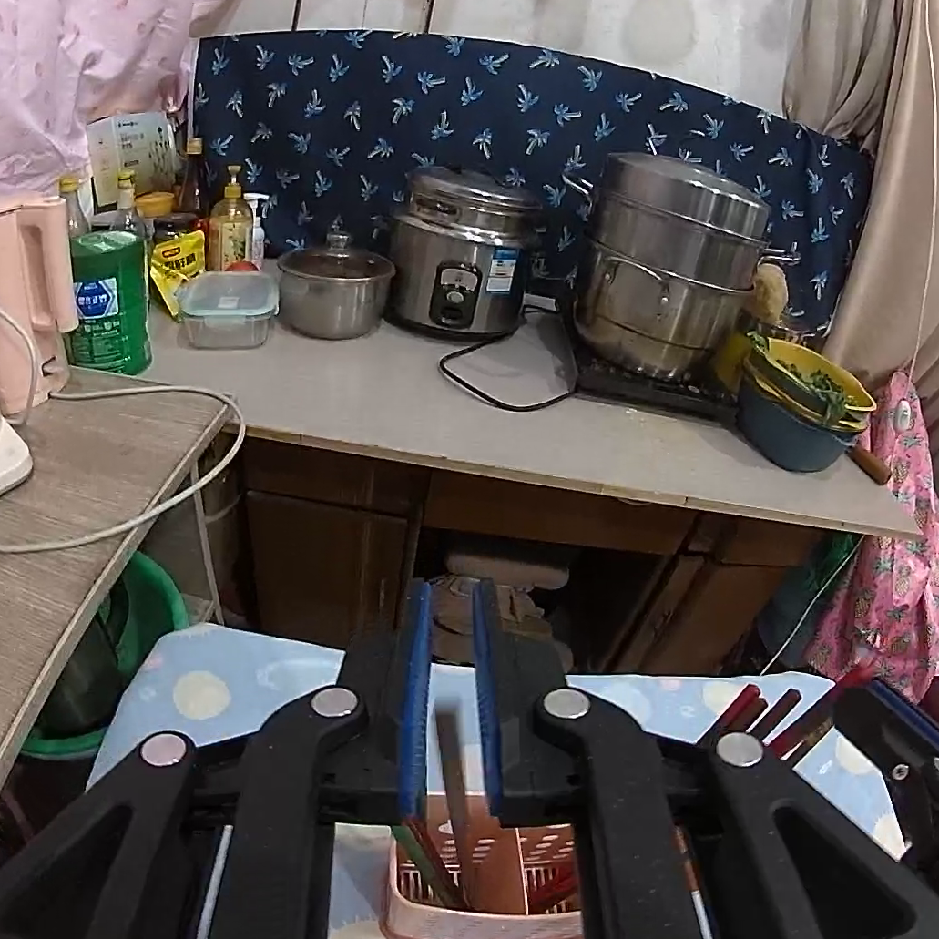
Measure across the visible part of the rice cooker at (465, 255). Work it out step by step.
Actual size ≈ 22.9 cm
Edge pixels: (391, 238), (530, 270)
Size in pixels = √((530 − 391)² + (270 − 238)²) = 143 px
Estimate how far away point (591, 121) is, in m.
0.913
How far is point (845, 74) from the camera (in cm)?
76.0
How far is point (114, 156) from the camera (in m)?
0.759
